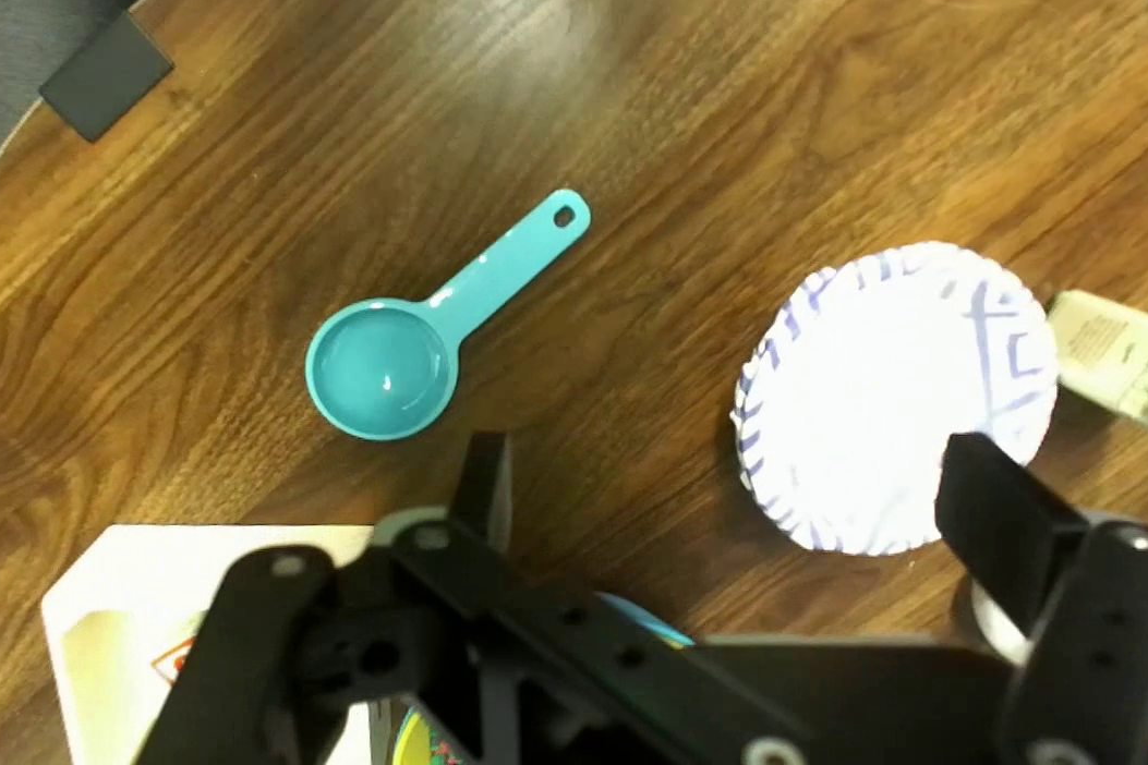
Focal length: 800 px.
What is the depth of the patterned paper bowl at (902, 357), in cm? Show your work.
Actual size: about 14.9 cm
Edges: (759, 503), (1021, 282)
Apparent size = sqrt((1021 - 759)^2 + (503 - 282)^2) = 343 px
Distance = focal length * actual size / apparent size = 800 * 14.9 / 343 = 34.8 cm
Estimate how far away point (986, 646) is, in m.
0.46
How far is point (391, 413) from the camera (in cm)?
35.9
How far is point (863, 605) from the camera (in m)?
0.45
